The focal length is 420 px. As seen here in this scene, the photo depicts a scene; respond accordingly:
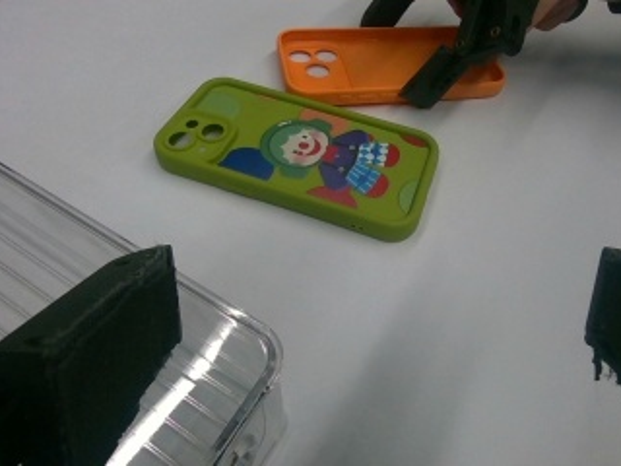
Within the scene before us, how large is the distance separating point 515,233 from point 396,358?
9.8cm

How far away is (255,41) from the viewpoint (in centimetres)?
31.9

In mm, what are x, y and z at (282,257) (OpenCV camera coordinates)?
(-13, 12, 208)

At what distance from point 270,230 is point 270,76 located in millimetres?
131

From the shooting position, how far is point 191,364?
178 millimetres

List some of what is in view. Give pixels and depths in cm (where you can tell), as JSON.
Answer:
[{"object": "clear plastic tray", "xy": [20, 241]}, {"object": "green case", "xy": [297, 158], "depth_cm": 23.2}]

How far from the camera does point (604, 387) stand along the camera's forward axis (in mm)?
171

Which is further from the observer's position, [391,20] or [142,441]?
[391,20]

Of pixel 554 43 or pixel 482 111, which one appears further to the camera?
pixel 554 43

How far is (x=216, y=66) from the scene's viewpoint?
0.300 metres

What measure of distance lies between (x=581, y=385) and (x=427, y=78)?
0.607 ft

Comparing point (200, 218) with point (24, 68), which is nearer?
point (200, 218)

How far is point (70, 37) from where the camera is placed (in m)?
0.319

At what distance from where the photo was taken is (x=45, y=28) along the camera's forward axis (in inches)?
12.87

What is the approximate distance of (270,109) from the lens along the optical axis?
255 millimetres

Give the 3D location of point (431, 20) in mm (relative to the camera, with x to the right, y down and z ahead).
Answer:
(101, -176, 340)

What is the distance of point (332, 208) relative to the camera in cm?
21.2

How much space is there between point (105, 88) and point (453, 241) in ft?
0.787
